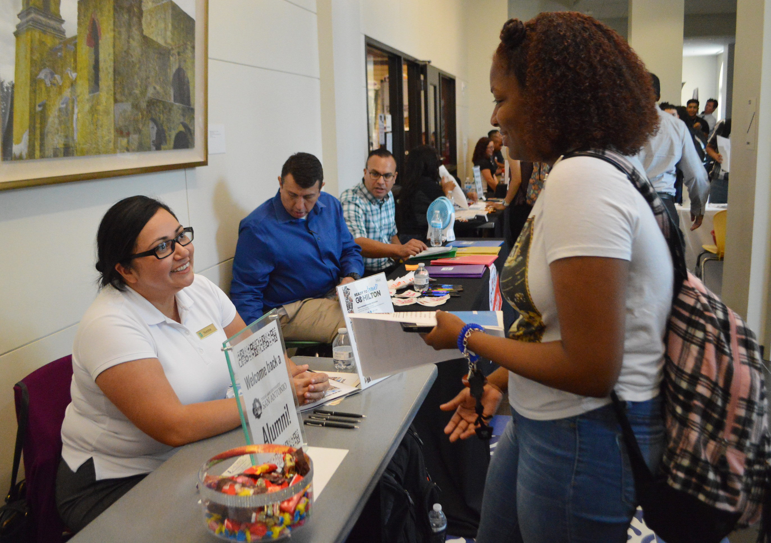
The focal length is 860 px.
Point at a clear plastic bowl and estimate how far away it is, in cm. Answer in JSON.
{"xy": [256, 505], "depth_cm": 137.6}
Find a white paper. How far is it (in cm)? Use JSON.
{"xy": [319, 465], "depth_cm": 164.8}
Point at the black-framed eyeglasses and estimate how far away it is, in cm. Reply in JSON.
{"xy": [168, 245], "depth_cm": 193.6}
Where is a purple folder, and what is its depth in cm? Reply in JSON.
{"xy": [456, 270], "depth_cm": 329.2}
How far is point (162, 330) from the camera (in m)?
1.918
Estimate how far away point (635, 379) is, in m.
1.393
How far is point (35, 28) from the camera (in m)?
2.005
